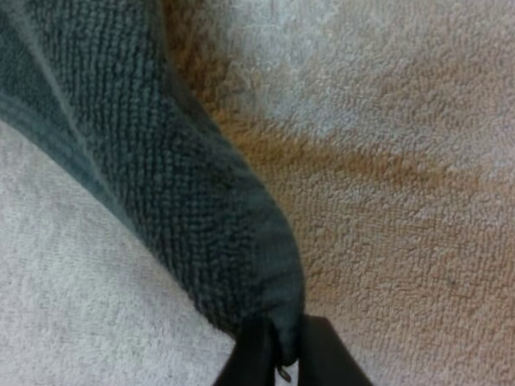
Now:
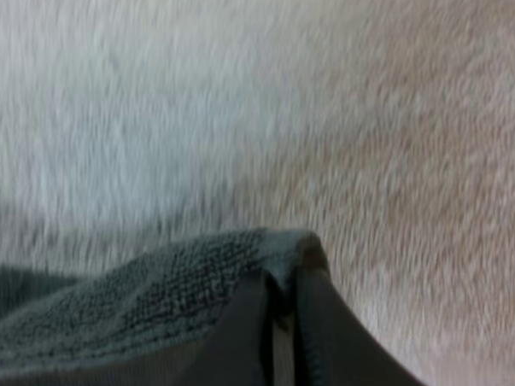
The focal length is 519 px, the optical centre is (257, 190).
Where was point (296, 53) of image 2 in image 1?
out of view
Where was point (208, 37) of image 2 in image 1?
out of view
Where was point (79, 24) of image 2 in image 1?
out of view
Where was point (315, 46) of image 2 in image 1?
out of view
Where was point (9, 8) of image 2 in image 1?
out of view
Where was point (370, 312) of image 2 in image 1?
out of view
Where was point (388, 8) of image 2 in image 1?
out of view
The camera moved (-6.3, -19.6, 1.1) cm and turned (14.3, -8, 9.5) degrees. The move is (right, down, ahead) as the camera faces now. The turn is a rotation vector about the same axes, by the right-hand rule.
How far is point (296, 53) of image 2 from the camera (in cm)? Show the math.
Same point in image 1: out of view, so can't triangulate
Estimated depth ≈ 23.8 cm
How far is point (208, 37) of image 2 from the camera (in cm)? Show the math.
Same point in image 1: out of view, so can't triangulate
Estimated depth ≈ 24.2 cm
